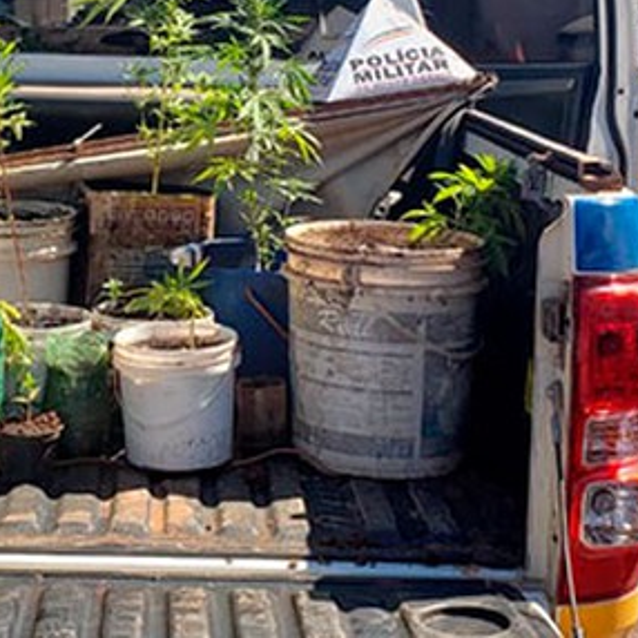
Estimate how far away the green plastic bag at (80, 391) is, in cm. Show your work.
Endpoints: (72, 329), (87, 456)
Physical size ~ 26.7 cm
Size in pixels = sqrt((87 - 72)**2 + (456 - 329)**2) = 128 px
Focal length ~ 1520 px
Depth = focal length * physical size / size in pixels = 1520 * 26.7 / 128 = 317.1 cm
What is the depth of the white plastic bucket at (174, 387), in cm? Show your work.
Endpoints: (174, 321), (174, 473)
Physical size ~ 30.7 cm
Size in pixels = 473 - 321 = 152 px
Depth = focal length * physical size / size in pixels = 1520 * 30.7 / 152 = 307.0 cm
